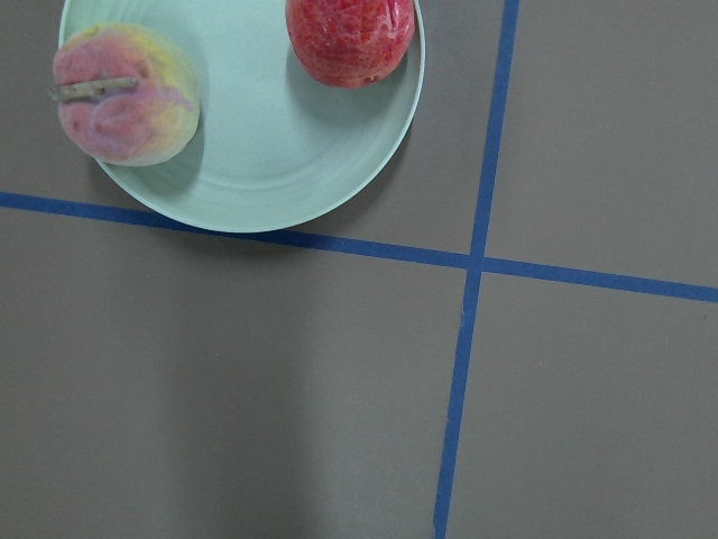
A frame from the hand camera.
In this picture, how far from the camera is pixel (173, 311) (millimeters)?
Roughly 355 mm.
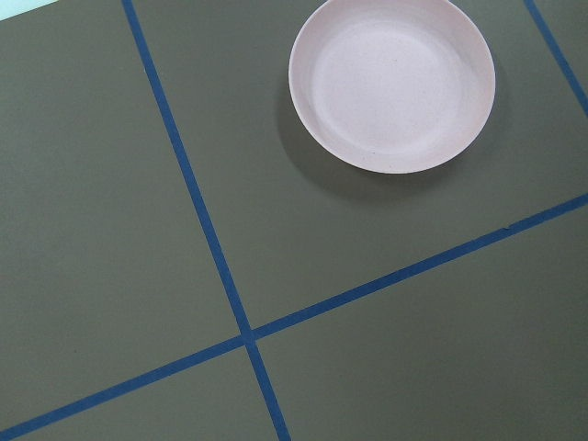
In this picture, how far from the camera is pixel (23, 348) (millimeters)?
Roughly 395 mm.
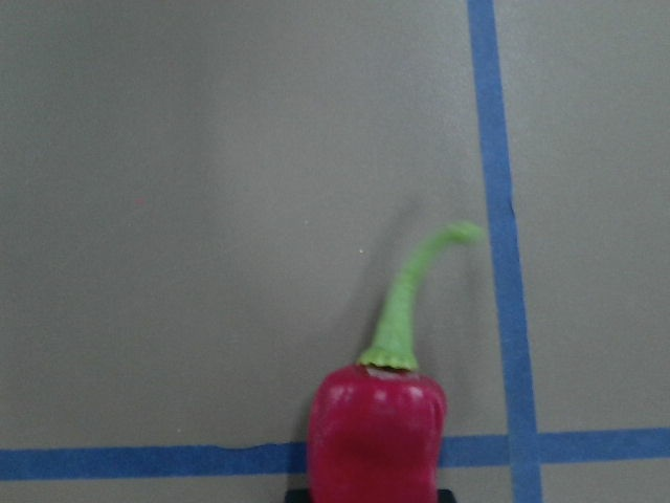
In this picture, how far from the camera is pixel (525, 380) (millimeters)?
Roughly 161 mm.
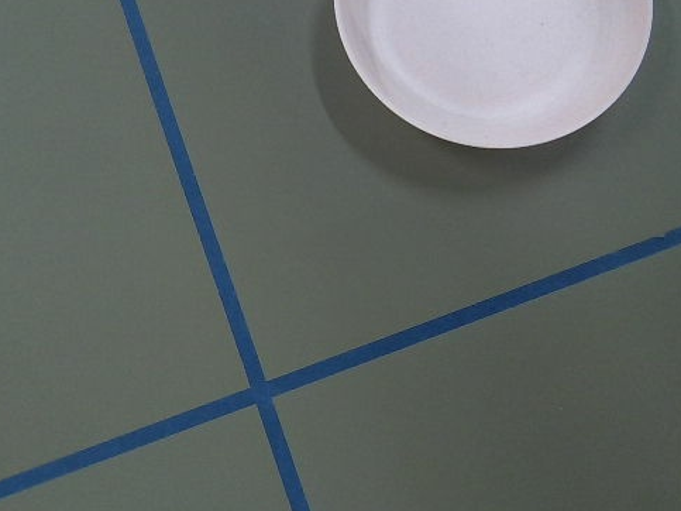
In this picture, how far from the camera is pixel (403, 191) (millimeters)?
Roughly 419 mm.
